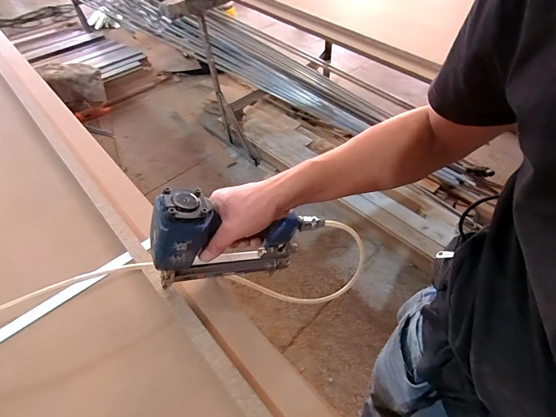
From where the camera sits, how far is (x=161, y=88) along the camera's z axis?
254.9 cm

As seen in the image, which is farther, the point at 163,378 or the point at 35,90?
the point at 35,90

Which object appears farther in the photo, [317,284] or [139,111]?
[139,111]

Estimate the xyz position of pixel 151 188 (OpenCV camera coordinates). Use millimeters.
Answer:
(-687, -109, 1875)

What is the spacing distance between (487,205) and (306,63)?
150.5cm

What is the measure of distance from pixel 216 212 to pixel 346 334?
1067mm

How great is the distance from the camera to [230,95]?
8.336 ft

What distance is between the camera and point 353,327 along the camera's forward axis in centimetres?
131.4

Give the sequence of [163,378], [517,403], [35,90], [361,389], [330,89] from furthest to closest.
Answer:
[330,89] > [361,389] > [35,90] > [163,378] > [517,403]

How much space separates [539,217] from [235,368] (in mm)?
378

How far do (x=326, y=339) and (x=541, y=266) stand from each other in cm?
116.3

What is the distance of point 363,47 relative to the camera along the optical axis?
0.966 metres

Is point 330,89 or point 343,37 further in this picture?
point 330,89

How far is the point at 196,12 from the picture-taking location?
4.873ft

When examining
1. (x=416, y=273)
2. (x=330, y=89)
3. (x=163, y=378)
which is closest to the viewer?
(x=163, y=378)

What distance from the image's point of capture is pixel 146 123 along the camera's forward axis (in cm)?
227.2

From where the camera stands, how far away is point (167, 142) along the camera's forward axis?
7.091ft

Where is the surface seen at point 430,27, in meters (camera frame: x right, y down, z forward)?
(0.707, -0.841, 1.443)

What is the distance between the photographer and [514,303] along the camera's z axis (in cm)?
30.5

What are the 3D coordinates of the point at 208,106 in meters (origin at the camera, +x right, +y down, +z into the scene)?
(-0.465, -0.698, 2.297)

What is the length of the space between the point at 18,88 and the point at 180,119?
142.0 cm

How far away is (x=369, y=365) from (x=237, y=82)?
217.6 centimetres

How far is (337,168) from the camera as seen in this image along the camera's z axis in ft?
1.389
